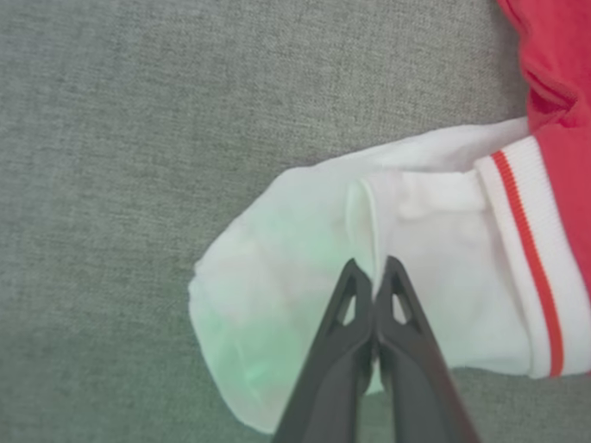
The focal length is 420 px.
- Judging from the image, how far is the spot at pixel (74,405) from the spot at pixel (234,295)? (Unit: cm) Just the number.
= 5.6
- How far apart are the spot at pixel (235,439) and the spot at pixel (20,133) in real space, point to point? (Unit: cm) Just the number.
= 10.6
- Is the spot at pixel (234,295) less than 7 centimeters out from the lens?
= No
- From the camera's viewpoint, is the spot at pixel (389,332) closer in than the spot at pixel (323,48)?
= Yes
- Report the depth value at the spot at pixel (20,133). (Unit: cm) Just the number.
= 13.2
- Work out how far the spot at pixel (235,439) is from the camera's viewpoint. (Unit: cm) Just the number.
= 12.8
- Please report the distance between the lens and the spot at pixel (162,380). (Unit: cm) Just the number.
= 12.9
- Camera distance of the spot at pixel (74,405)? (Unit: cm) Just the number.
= 12.9
